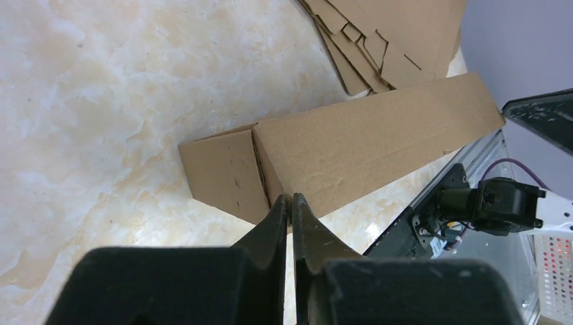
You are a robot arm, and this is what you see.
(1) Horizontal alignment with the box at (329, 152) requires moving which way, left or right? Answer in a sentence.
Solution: Pretty sure it's right.
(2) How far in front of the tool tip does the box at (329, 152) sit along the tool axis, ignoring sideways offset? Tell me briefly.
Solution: 3.7 centimeters forward.
